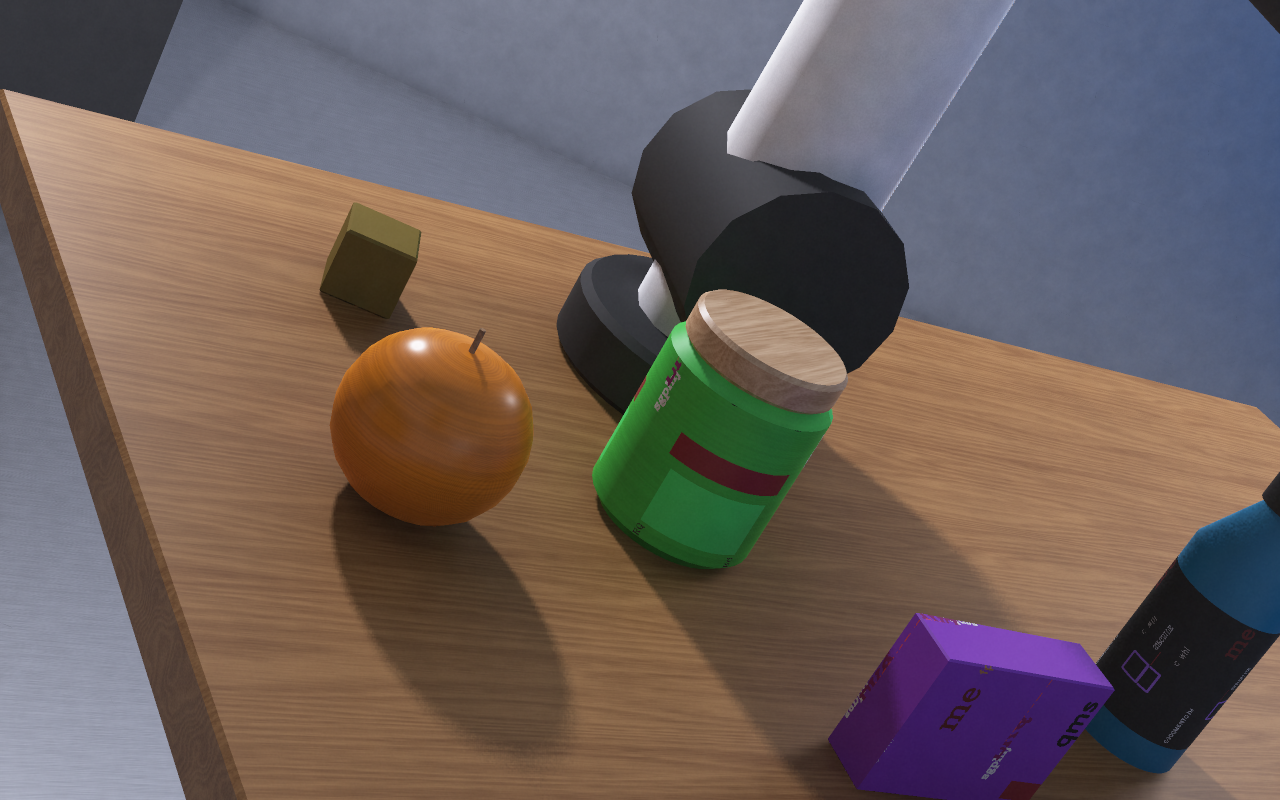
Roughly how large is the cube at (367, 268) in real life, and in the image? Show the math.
Actual span ~ 4.4 cm
Opposite edges: (352, 304), (390, 217)
Span in the image = sqrt((390 - 352)**2 + (304 - 217)**2) = 95 px
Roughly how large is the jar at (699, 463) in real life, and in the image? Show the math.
Actual span ~ 11.7 cm
Opposite edges: (648, 549), (789, 314)
Span in the image = sqrt((789 - 648)**2 + (549 - 314)**2) = 274 px
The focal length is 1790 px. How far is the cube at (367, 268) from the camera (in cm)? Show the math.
Depth = focal length * actual span / span in the image = 1790 * 4.4 / 95 = 82.9 cm
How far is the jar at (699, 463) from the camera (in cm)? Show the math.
Depth = focal length * actual span / span in the image = 1790 * 11.7 / 274 = 76.4 cm
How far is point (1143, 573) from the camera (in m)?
1.000
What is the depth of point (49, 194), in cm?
76.1
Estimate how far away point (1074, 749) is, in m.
0.787
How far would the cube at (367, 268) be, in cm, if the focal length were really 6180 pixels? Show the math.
Depth = focal length * actual span / span in the image = 6180 * 4.4 / 95 = 286.2 cm
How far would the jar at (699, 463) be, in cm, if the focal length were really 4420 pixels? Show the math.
Depth = focal length * actual span / span in the image = 4420 * 11.7 / 274 = 188.7 cm
